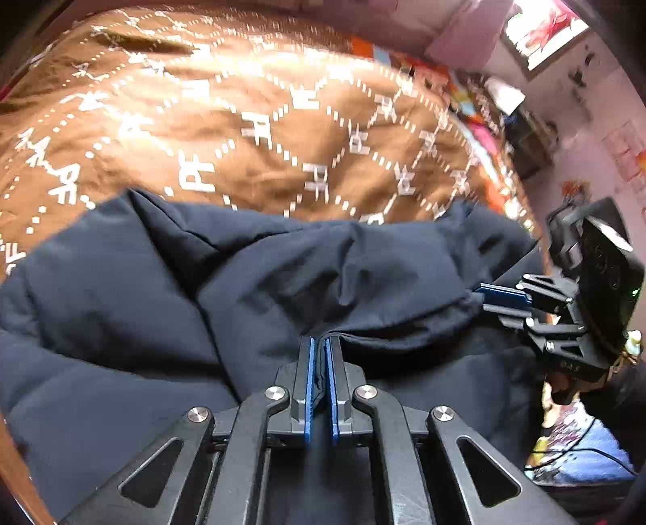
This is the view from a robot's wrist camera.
How far from the camera would you say the spot at x=353, y=69 is? I need it in metres.

0.216 m

Tell me the distance from the viewpoint to the spot at x=143, y=226. I need it in metres.

0.104 m

Tell me the distance from the camera to the spot at x=397, y=278. I need it in metres.

0.139 m

Between the spot at x=503, y=192 and the spot at x=353, y=69, how far is it? I need it in metres.

0.622 m

Find the depth of the spot at x=320, y=165. I need it in metres.

0.195 m

Would the spot at x=241, y=424 be farther from the viewpoint than the spot at x=340, y=314?

no

How far is the spot at x=503, y=192 from me, looking through this camera? I need it in metres.

0.564 m

The spot at x=143, y=226 is how far from the spot at x=340, y=314? I need it in metres.

0.116 m

